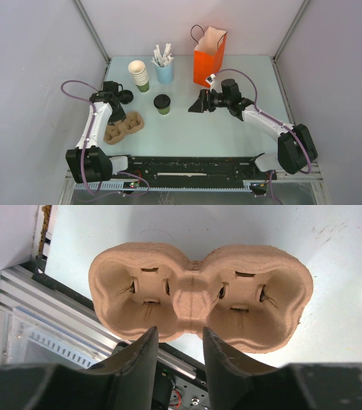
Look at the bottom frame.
teleop check: sideways distance from claw to the carrier near <200, 299>? (Unit: mm) The left/right gap between the gripper fingers and the carrier near <200, 299> measures 19 millimetres right.
